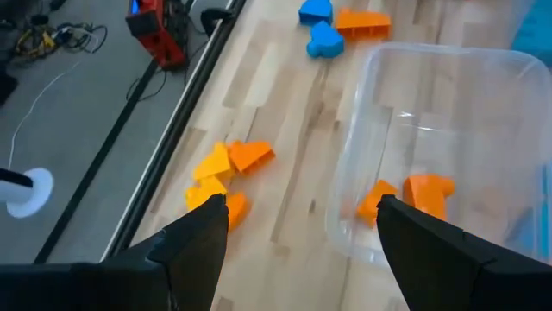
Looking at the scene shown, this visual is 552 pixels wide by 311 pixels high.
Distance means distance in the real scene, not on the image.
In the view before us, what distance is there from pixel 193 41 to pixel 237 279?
1767 millimetres

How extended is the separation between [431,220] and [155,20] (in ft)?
5.469

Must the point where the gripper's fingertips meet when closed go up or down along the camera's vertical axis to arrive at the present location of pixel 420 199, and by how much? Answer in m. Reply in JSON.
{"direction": "down", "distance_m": 0.035}

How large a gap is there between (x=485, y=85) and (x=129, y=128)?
1730 millimetres

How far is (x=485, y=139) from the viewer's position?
1.356 ft

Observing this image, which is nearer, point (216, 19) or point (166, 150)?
point (166, 150)

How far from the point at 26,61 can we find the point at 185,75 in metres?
1.408

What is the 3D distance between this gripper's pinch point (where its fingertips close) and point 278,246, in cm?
32.9

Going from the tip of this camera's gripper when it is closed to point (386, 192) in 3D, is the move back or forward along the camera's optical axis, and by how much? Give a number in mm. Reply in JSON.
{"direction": "forward", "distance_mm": 279}

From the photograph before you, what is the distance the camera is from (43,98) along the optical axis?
1925mm

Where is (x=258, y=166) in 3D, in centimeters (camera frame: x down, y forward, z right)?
(1.3, 46.5, -3.3)

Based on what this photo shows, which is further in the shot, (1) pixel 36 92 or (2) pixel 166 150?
(1) pixel 36 92

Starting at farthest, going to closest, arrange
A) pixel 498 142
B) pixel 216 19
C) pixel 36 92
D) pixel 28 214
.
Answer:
pixel 36 92, pixel 28 214, pixel 216 19, pixel 498 142

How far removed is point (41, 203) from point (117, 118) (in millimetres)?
632

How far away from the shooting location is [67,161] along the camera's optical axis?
167.1 centimetres

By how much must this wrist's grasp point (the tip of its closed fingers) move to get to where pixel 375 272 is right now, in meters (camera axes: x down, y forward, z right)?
(0.136, 0.269, 0.122)

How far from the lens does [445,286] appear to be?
0.068 meters

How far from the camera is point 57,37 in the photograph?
6.840 ft

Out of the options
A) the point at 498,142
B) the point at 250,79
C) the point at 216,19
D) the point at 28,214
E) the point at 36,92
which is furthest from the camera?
the point at 36,92

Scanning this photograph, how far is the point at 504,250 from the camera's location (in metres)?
0.064

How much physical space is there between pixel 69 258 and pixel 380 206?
5.906 ft

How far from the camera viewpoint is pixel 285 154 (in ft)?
1.552

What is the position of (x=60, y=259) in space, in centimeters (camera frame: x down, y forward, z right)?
(52.5, 143.3, -112.9)

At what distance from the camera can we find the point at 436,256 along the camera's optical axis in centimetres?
7.1

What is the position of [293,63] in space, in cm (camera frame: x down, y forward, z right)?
(-18.3, 54.2, 2.9)

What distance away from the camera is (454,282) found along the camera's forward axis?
0.214 ft

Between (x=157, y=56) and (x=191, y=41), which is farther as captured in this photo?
(x=191, y=41)
